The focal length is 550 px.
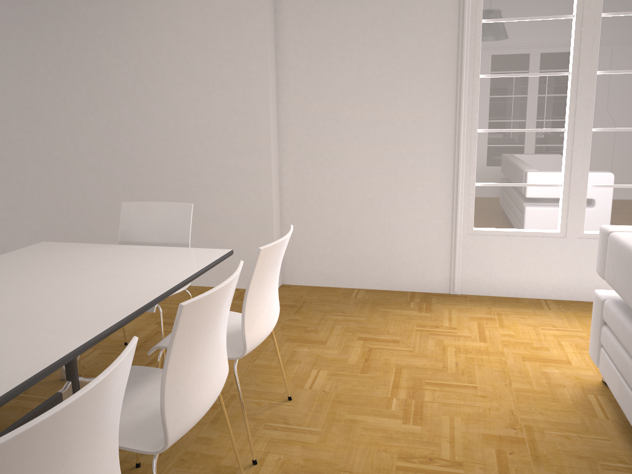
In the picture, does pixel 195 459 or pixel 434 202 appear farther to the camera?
pixel 434 202

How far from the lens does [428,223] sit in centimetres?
436

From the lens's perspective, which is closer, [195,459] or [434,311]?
[195,459]

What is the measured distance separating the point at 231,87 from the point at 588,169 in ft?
9.09

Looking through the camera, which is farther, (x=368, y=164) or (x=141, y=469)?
(x=368, y=164)

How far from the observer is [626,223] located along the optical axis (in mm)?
4076

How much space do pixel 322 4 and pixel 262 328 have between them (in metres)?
2.85

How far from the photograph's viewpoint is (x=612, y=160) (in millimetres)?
4017

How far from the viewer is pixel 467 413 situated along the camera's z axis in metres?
2.66

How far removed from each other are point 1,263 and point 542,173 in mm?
3626

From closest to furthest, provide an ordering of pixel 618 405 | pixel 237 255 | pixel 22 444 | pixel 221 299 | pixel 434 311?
1. pixel 22 444
2. pixel 221 299
3. pixel 618 405
4. pixel 434 311
5. pixel 237 255

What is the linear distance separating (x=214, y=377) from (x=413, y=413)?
1.21 metres

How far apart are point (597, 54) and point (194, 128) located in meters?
3.07

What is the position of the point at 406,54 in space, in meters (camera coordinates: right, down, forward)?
(0.69, -1.30, 4.15)

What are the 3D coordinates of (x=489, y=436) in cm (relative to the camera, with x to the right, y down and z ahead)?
(78, 95, 247)

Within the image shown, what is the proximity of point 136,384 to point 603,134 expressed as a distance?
362 centimetres

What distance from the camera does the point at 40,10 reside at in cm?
458

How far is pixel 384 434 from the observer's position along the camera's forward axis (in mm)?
2499

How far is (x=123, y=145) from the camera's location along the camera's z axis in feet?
15.2

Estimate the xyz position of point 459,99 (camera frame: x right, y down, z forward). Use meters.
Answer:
(1.08, -0.95, 4.11)

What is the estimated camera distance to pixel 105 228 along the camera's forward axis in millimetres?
4841

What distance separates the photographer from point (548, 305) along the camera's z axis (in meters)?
4.14

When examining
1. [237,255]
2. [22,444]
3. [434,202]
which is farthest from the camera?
[237,255]
